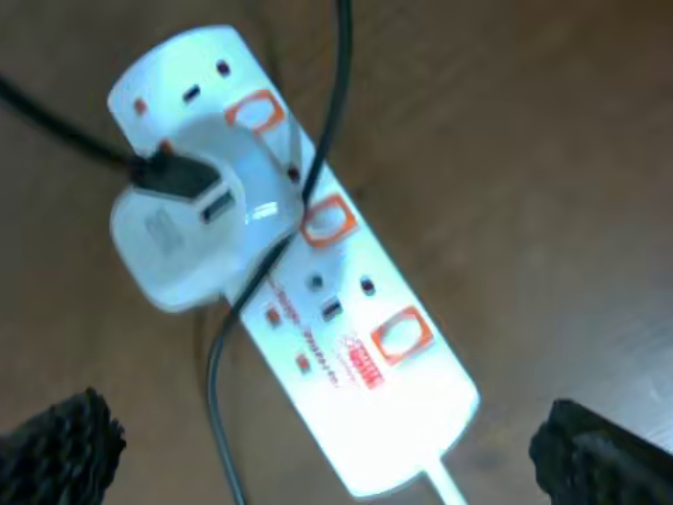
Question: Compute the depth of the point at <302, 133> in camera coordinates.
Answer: It's roughly 0.191 m from the lens.

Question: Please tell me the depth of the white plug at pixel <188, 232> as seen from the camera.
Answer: About 0.161 m from the camera.

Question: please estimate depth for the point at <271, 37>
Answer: It's roughly 0.219 m from the lens.

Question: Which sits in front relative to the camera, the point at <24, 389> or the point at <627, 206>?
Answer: Going with the point at <627, 206>.

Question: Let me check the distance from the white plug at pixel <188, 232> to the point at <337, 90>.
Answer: Estimated: 0.098 m.

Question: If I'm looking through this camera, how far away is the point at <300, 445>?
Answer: About 0.216 m.

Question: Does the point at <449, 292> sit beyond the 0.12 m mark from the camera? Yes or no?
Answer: yes

